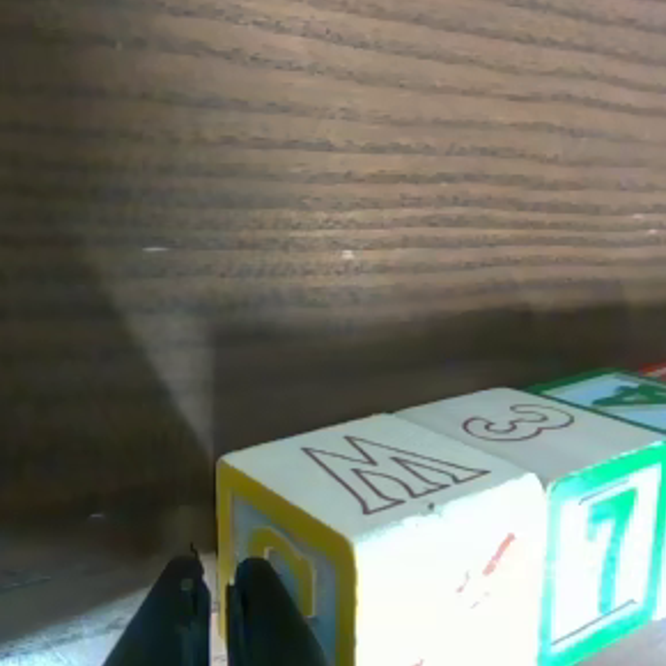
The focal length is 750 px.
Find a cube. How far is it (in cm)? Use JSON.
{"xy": [600, 460], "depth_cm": 9.7}
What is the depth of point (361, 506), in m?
0.084
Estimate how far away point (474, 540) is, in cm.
8.6
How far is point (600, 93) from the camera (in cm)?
13.3
